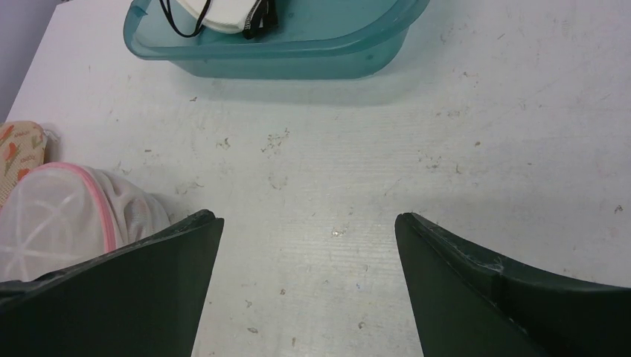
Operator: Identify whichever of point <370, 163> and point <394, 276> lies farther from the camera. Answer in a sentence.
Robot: Out of point <370, 163> and point <394, 276>, the one further from the camera is point <370, 163>.
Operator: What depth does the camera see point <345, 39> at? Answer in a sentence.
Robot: The estimated depth of point <345, 39> from the camera is 264 millimetres.
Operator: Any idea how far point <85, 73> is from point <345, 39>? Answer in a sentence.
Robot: In the real scene, point <85, 73> and point <345, 39> are separated by 515 millimetres, point to point.
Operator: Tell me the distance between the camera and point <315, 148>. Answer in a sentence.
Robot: The photo places point <315, 148> at a depth of 339 millimetres.
